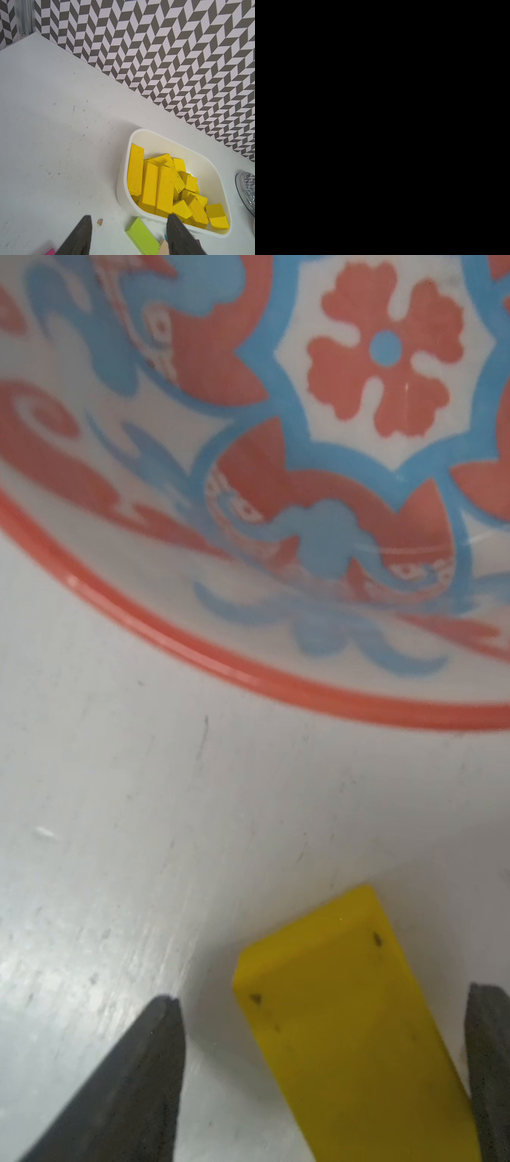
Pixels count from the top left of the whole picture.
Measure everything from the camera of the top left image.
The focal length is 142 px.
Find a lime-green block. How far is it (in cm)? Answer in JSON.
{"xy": [142, 237], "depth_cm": 24.9}
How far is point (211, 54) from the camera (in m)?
0.38
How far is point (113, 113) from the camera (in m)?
0.38
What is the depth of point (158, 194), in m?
0.27
